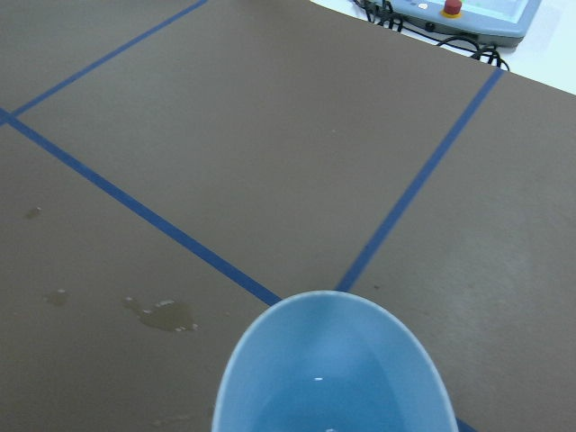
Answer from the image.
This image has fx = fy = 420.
What's the distance to the spot at pixel (490, 139) from the camera position? Round it.
Around 42 centimetres.
What's the distance to the spot at pixel (561, 215) from the camera position? Round it.
Around 36 centimetres.
What's the distance to the spot at pixel (474, 209) from the camera position? Round it.
Around 37 centimetres.
What's the distance to the spot at pixel (357, 226) from the camera position? Round it.
Around 36 centimetres.
What's the distance to the spot at pixel (188, 346) from the camera position? Round it.
Around 30 centimetres.
